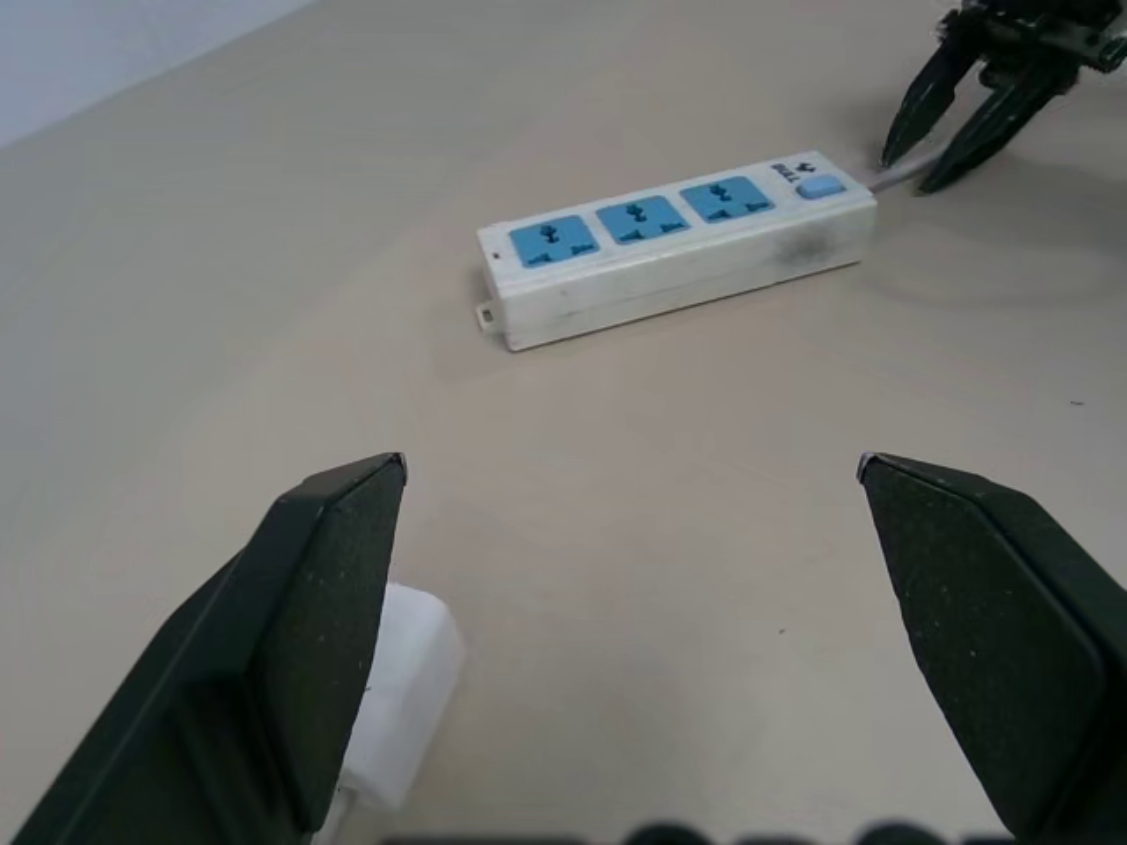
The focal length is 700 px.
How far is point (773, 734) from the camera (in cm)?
18.5
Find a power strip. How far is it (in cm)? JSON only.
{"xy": [585, 268], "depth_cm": 28.8}
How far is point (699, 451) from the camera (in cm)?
26.1
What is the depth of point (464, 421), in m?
0.285
